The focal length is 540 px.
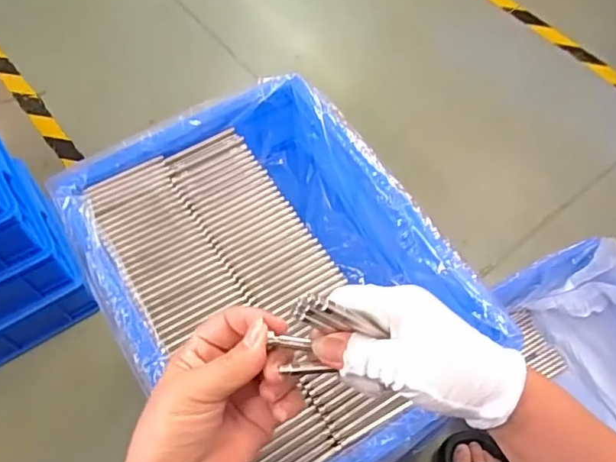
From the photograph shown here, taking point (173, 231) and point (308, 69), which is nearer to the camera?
point (173, 231)

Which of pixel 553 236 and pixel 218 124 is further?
pixel 553 236

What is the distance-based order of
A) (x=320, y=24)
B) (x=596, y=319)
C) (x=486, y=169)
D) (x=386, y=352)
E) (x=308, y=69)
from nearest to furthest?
(x=386, y=352) < (x=596, y=319) < (x=486, y=169) < (x=308, y=69) < (x=320, y=24)

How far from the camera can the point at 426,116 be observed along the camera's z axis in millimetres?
1092

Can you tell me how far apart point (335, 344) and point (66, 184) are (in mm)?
389

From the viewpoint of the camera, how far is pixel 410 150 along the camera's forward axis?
1.076 metres

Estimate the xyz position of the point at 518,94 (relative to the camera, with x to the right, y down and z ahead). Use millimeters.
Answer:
(416, -269, 1075)

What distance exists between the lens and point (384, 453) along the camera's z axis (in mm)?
433

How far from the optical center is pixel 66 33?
139.4 centimetres

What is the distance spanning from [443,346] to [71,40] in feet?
4.501

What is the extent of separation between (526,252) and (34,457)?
916 mm

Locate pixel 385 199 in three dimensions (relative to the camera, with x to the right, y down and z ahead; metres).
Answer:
(0.081, -0.032, 0.564)

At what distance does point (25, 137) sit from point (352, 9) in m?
0.808

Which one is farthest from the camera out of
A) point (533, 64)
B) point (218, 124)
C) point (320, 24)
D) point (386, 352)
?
point (320, 24)

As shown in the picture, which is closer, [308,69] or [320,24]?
[308,69]

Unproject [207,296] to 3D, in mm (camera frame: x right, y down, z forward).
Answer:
(-98, 64, 530)

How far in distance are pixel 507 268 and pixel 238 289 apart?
2.064 ft

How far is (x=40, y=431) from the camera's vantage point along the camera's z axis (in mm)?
874

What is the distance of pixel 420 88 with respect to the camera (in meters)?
1.148

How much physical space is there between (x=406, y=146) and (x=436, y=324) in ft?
2.625

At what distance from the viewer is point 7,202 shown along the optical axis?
27.37 inches

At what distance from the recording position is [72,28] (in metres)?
1.396

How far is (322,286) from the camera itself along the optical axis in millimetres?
542
